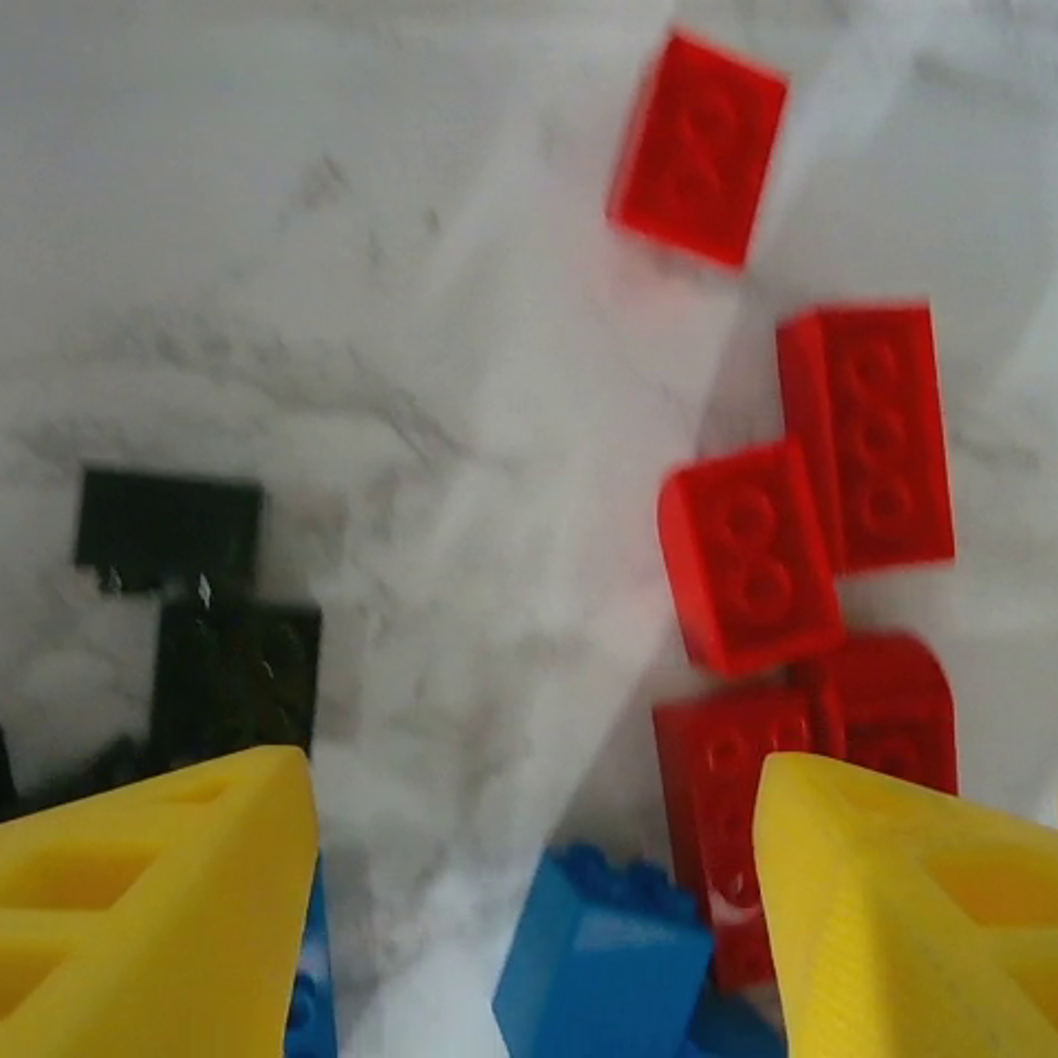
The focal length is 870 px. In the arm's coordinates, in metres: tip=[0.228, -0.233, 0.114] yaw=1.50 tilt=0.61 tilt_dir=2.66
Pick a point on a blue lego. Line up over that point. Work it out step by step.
Blue lego: at (730, 1026)
Where the gripper would land: (413, 670)
Gap right in the image ~ 0.068 m
Gap up in the image ~ -0.077 m
Image right, in the arm's axes = (cos(yaw), sin(yaw)) = (cos(1.50), sin(1.50)) = (0.071, 0.997)
Image up, in the arm's axes = (-sin(yaw), cos(yaw)) = (-0.997, 0.071)
Move = gap right * image right + gap up * image up = 0.068 * (0.071, 0.997) + (-0.077) * (-0.997, 0.071) = (0.082, 0.062) m
Goal = tip + move = (0.228, -0.233) + (0.082, 0.062) = (0.310, -0.171) m
Distance to move = sqrt(0.082**2 + 0.062**2) = 0.103 m
Lined up to begin with (within 0.02 m)? 0.103 >= 0.02, so no
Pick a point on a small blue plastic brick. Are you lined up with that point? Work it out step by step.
Small blue plastic brick: at (611, 946)
Where the gripper would land: (413, 670)
Gap right in the image ~ 0.037 m
Gap up in the image ~ -0.053 m
Image right, in the arm's axes = (cos(yaw), sin(yaw)) = (cos(1.50), sin(1.50)) = (0.071, 0.997)
Image up, in the arm's axes = (-sin(yaw), cos(yaw)) = (-0.997, 0.071)
Move = gap right * image right + gap up * image up = 0.037 * (0.071, 0.997) + (-0.053) * (-0.997, 0.071) = (0.055, 0.033) m
Goal = tip + move = (0.228, -0.233) + (0.055, 0.033) = (0.283, -0.200) m
Distance to move = sqrt(0.055**2 + 0.033**2) = 0.064 m
Lined up (within 0.02 m)? 0.064 >= 0.02, so no
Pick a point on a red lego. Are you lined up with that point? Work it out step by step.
Red lego: at (695, 159)
Where the gripper would land: (413, 670)
Gap right in the image ~ 0.060 m
Gap up in the image ~ 0.117 m
Image right, in the arm's axes = (cos(yaw), sin(yaw)) = (cos(1.50), sin(1.50)) = (0.071, 0.997)
Image up, in the arm's axes = (-sin(yaw), cos(yaw)) = (-0.997, 0.071)
Move = gap right * image right + gap up * image up = 0.060 * (0.071, 0.997) + 0.117 * (-0.997, 0.071) = (-0.112, 0.068) m
Goal = tip + move = (0.228, -0.233) + (-0.112, 0.068) = (0.116, -0.165) m
Distance to move = sqrt((-0.112)**2 + 0.068**2) = 0.131 m
Lined up (within 0.02 m)? 0.131 >= 0.02, so no
